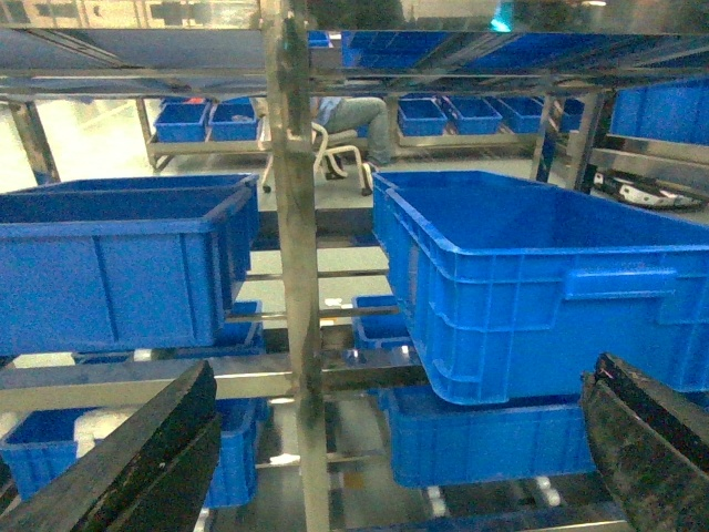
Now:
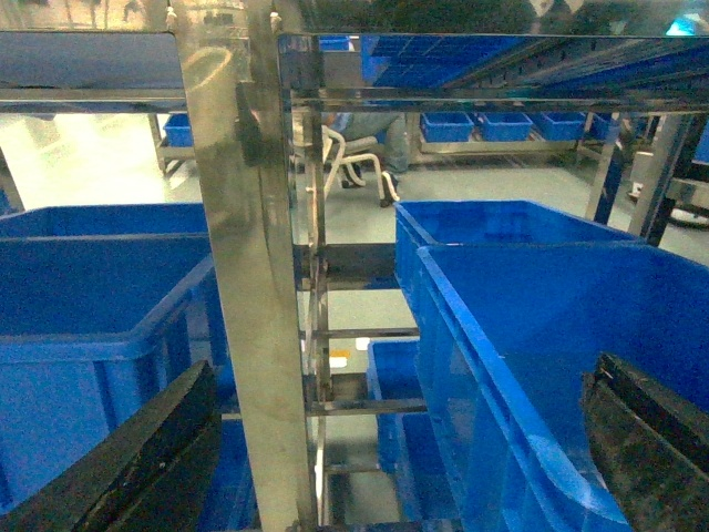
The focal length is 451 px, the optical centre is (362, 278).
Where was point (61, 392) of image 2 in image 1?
[154, 261]
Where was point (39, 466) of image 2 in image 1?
[134, 318]
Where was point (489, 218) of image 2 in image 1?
[449, 184]
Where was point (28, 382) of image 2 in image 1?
[133, 254]
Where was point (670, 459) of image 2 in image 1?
on the gripper
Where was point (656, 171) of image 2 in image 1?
[581, 144]
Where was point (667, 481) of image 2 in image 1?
on the gripper
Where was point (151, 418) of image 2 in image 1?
on the gripper
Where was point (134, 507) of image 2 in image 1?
on the gripper
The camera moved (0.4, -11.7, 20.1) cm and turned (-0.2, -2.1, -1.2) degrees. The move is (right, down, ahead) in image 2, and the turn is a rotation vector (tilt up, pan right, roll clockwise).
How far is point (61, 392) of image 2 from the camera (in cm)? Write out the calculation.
Match in image 1: (154, 261)
Lens distortion: small
With the camera's turn undone = (154, 261) rotated by (0.2, 2.1, 1.2) degrees = (174, 256)
Disparity in y = 256 − 392 = -136 px
Pixels from centre = 256 − 278 = -22 px
Depth = (focal length × move down − pixels from centre × move ahead) ÷ disparity = (451 × (-11.7) − (-22) × 20.1) ÷ (-136) = (-5276.7 − (-442.2)) ÷ (-136) = -4834.5 ÷ (-136) = 35.5 cm
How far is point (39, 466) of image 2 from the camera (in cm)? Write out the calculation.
Match in image 1: (134, 318)
Lens distortion: small
With the camera's turn undone = (134, 318) rotated by (0.2, 2.1, 1.2) degrees = (154, 311)
Disparity in y = 311 − 466 = -155 px
Pixels from centre = 311 − 278 = 33 px
Depth = (focal length × move down − pixels from centre × move ahead) ÷ disparity = (451 × (-11.7) − 33 × 20.1) ÷ (-155) = (-5276.7 − 663.3) ÷ (-155) = -5940 ÷ (-155) = 38.3 cm
